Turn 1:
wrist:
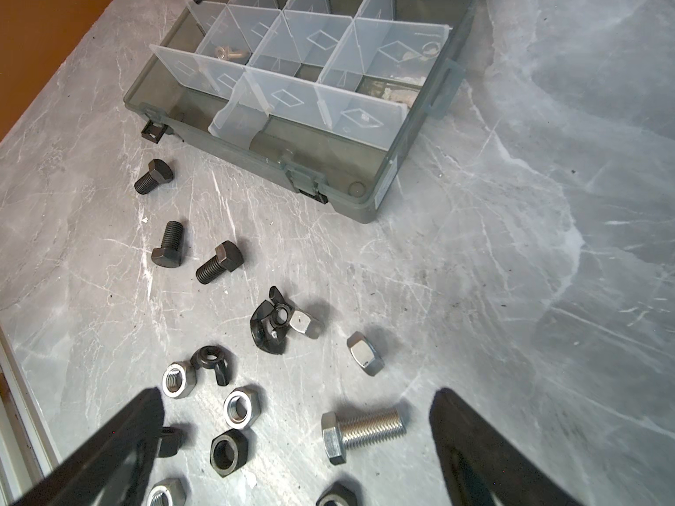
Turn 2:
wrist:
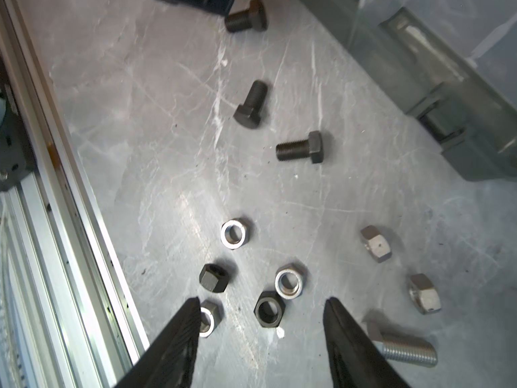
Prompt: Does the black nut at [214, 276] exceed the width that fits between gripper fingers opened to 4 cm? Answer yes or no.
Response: no

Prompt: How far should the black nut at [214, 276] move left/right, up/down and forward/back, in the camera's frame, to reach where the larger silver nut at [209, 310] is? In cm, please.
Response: 0.6 cm left, 3.2 cm down, 0.9 cm forward

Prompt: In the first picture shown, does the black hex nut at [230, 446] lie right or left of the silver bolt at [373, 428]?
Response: left

